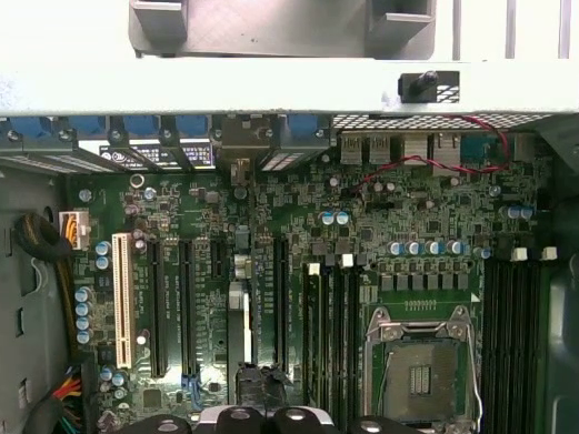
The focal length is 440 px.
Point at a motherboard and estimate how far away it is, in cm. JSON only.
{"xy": [337, 272], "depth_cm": 28.9}
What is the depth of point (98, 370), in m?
0.287
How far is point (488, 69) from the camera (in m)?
0.136
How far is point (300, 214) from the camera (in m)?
0.288
